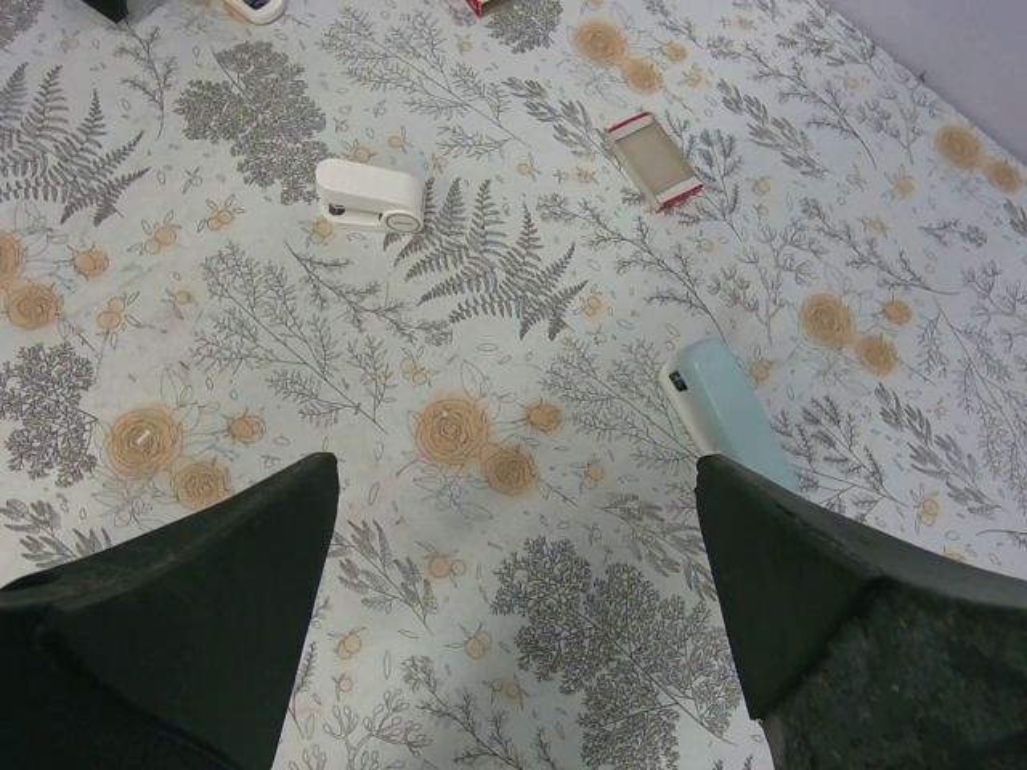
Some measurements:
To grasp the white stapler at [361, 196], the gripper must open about 40 mm.
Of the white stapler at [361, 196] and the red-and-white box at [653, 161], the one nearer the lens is the white stapler.
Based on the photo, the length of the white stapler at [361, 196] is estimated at 62 mm.
